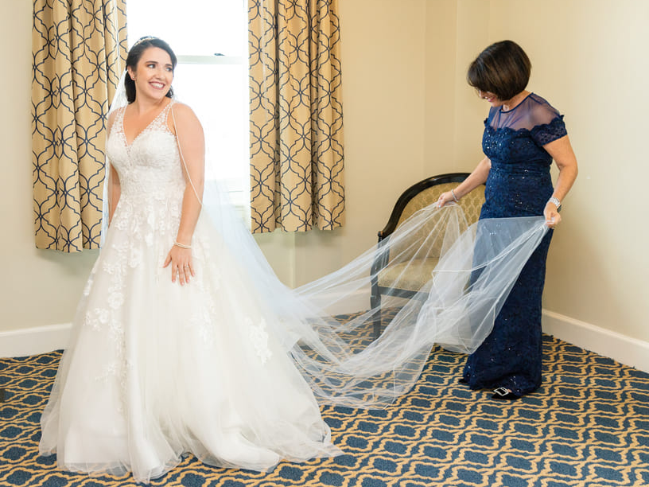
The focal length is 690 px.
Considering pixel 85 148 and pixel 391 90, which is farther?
pixel 391 90

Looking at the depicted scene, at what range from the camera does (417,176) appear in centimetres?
514

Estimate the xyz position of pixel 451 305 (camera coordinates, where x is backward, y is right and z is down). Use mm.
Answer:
(-3335, 610, 297)

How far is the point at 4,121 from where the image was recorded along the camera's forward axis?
3929mm

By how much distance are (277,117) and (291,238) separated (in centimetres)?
87

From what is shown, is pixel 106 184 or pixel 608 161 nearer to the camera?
pixel 106 184

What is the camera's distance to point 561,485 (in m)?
2.62

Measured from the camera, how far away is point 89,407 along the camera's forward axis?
8.80ft

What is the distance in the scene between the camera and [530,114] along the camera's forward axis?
126 inches

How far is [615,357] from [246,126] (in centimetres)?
270

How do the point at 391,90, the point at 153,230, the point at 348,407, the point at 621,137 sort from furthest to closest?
1. the point at 391,90
2. the point at 621,137
3. the point at 348,407
4. the point at 153,230

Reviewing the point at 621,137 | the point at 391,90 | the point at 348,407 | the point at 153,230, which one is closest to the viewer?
the point at 153,230

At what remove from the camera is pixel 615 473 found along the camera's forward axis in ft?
8.88

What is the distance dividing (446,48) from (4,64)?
112 inches

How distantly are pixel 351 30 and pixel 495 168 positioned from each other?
73.6 inches

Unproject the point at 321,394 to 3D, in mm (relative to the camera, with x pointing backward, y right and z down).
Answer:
(-3359, -15, 735)

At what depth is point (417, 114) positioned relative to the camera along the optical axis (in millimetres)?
5071

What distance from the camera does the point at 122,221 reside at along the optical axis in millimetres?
2850

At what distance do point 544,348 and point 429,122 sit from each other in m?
1.81

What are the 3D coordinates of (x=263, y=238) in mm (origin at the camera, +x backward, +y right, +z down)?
(-4826, -428, -36)

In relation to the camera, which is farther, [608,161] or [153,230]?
[608,161]

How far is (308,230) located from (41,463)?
2459 millimetres

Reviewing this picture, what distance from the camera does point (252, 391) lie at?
286cm
